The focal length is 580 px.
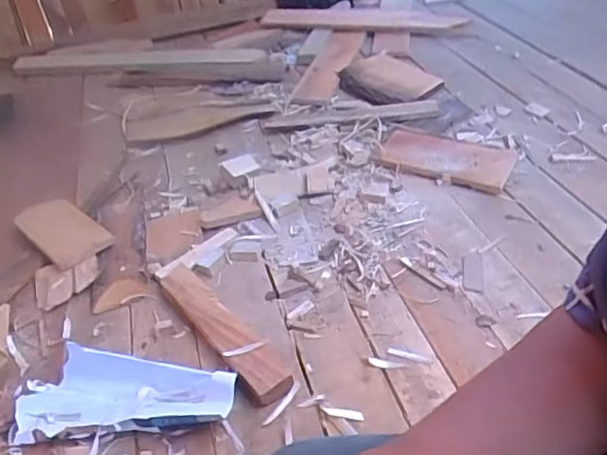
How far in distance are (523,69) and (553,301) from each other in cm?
85.1

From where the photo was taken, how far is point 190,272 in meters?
0.876

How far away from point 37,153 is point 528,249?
3.548 feet

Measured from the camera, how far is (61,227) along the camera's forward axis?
3.169 ft

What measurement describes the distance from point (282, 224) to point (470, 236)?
0.309m

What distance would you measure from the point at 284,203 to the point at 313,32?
0.896 metres

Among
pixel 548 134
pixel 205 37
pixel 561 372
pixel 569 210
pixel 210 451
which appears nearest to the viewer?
pixel 561 372

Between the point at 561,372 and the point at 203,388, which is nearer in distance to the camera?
the point at 561,372

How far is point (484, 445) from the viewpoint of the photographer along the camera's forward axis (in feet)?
1.059

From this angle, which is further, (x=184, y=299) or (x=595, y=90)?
(x=595, y=90)

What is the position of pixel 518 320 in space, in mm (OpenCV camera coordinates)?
(289, 124, 784)

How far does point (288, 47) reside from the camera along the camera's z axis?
68.34 inches

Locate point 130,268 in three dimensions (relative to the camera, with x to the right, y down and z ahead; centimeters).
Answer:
(-27.0, 6.5, 91.5)

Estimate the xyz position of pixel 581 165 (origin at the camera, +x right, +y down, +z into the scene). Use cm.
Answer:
(51.1, -11.4, 107.3)

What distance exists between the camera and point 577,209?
963 millimetres

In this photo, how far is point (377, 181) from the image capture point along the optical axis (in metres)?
1.057

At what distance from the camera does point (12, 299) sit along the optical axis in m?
0.892

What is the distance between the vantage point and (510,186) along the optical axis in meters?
1.030

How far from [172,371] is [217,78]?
990 mm

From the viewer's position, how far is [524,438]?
0.330m

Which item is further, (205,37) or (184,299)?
(205,37)

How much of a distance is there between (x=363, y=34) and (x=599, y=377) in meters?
1.574

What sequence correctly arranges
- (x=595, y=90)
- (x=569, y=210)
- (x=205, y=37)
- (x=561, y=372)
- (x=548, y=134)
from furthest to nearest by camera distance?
(x=205, y=37) → (x=595, y=90) → (x=548, y=134) → (x=569, y=210) → (x=561, y=372)
